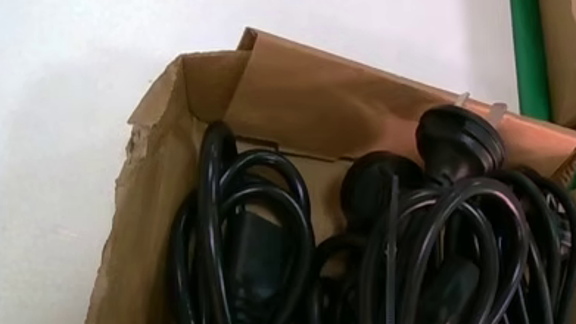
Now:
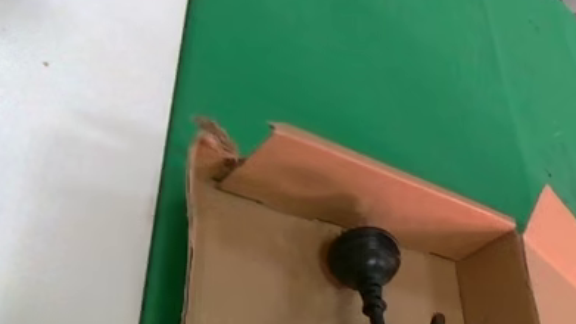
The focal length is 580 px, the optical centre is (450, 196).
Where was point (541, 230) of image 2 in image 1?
out of view
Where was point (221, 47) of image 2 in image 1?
out of view
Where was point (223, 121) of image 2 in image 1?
out of view
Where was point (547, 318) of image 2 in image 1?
out of view
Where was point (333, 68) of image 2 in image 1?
out of view
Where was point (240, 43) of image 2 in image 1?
out of view
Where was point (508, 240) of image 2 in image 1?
out of view
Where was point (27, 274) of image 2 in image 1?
out of view
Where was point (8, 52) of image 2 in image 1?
out of view
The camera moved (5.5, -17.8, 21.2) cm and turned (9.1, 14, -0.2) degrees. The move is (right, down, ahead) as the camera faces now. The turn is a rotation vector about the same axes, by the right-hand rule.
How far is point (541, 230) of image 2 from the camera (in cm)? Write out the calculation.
Match in image 1: out of view, so can't triangulate
Depth ≈ 38.8 cm
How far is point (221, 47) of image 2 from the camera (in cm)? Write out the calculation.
Match in image 1: out of view, so can't triangulate
Depth ≈ 31.4 cm
